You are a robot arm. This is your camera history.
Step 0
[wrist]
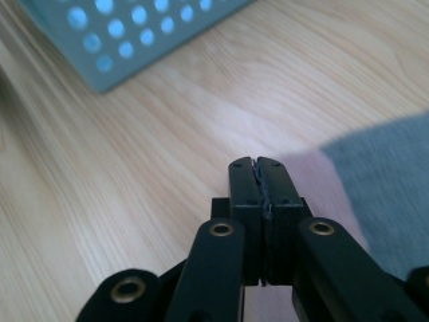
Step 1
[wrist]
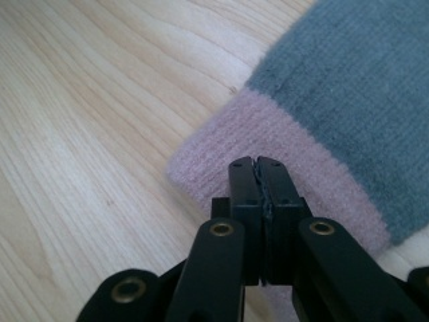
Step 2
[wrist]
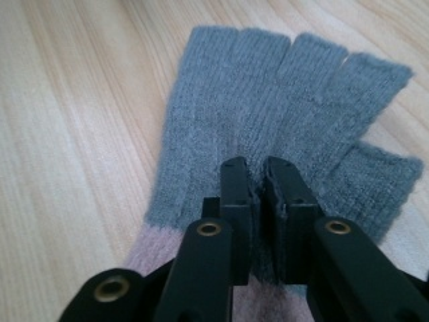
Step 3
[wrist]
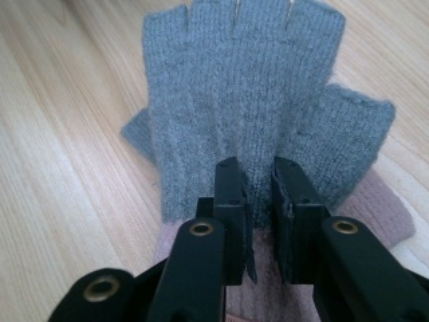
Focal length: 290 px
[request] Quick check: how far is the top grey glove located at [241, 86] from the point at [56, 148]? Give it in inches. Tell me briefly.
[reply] Close to 5.3 inches.
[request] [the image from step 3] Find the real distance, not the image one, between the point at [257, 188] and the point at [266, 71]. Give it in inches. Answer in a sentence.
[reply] I get 1.8 inches.
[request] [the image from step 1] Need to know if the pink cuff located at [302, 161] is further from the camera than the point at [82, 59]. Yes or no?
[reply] no
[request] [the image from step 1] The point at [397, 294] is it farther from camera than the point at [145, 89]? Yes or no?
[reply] no
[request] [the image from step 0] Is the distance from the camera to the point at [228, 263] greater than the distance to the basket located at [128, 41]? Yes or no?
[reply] no
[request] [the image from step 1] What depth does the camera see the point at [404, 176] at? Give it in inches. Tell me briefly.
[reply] Somewhere near 4.6 inches.
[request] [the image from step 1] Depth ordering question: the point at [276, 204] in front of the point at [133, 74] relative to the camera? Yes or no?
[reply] yes
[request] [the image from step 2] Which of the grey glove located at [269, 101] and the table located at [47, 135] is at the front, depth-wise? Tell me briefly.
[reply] The grey glove, I think.
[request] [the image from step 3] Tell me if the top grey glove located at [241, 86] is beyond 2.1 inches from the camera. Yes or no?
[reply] yes
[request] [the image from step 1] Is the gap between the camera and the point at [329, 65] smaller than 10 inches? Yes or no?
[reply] yes
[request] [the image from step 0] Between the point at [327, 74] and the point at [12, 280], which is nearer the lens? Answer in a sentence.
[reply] The point at [12, 280] is closer to the camera.
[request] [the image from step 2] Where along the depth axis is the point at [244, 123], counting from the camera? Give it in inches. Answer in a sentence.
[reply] It's roughly 4.5 inches from the lens.
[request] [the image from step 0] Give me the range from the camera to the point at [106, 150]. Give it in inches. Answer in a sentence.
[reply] Its depth is about 6.8 inches.
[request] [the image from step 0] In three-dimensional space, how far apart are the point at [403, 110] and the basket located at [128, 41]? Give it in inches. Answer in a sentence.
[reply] I'd say 6.6 inches.
